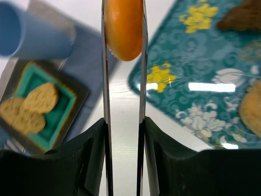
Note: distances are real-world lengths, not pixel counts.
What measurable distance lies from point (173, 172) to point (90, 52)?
12.51 inches

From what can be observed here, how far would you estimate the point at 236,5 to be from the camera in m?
0.239

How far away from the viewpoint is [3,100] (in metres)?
0.394

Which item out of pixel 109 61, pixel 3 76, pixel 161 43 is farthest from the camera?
pixel 3 76

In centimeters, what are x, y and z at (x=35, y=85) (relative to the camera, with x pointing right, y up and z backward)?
(-22.9, 3.3, -38.0)

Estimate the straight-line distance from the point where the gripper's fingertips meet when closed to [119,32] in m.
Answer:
0.087

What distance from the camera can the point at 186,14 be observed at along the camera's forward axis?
11.14 inches

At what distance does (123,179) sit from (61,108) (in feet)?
0.670

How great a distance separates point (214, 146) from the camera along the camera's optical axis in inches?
10.96

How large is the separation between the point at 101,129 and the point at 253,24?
25.5 centimetres

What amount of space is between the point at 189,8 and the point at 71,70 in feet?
0.857

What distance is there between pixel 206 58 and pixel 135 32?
6.64 inches

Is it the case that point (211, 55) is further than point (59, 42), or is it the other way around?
point (59, 42)

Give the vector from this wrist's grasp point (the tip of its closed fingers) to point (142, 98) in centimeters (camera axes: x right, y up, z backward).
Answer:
(2.7, 2.0, -16.1)

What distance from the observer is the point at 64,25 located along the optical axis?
1.140 feet

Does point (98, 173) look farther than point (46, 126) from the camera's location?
No

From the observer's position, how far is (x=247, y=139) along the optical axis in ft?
0.861

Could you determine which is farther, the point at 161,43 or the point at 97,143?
the point at 161,43

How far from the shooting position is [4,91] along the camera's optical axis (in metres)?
0.405

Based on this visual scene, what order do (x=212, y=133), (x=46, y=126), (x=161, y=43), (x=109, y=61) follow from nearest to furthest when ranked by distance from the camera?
(x=212, y=133) < (x=161, y=43) < (x=109, y=61) < (x=46, y=126)

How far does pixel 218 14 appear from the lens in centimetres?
26.8

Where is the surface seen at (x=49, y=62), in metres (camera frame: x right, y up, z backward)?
(-0.181, 0.081, -0.355)

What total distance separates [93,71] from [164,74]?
0.141 metres

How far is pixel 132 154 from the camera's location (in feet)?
1.069

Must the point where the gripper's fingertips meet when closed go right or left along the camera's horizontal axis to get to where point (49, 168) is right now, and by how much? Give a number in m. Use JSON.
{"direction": "left", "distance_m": 0.019}

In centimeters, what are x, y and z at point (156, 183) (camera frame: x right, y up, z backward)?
(1.1, -3.8, -7.2)

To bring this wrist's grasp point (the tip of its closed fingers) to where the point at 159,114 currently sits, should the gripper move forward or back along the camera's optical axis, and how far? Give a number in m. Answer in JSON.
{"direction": "forward", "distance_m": 0.158}
